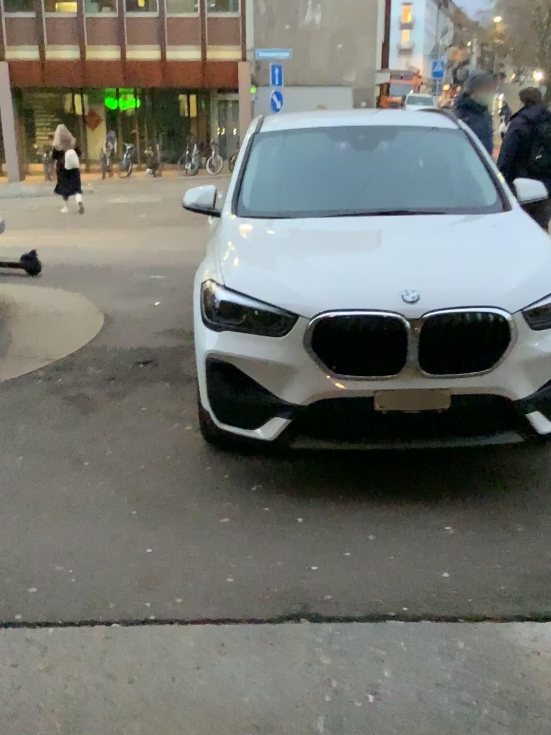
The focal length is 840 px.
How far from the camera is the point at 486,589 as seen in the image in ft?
9.04

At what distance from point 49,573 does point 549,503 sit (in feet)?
6.55

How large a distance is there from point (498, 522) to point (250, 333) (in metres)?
1.26

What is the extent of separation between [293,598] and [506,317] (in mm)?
1457

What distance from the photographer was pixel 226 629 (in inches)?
101

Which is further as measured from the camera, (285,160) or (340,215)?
(285,160)

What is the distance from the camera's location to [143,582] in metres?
2.83

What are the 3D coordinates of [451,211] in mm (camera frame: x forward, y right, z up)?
(4396, 913, 809)

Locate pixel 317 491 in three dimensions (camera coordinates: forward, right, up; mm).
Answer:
(3539, 177, -525)

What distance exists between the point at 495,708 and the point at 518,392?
1.50 metres

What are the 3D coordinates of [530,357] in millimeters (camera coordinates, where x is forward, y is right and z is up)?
(3449, 1047, 42)

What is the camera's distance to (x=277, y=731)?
6.84 ft

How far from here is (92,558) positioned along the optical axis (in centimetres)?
298

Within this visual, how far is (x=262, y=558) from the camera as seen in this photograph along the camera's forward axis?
9.80 feet

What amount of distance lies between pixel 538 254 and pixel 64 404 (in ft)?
8.57

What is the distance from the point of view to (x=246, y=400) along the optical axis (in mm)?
3548

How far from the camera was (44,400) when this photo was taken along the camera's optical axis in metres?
4.74

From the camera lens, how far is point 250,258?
3735 millimetres

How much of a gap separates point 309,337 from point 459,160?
1.91 metres
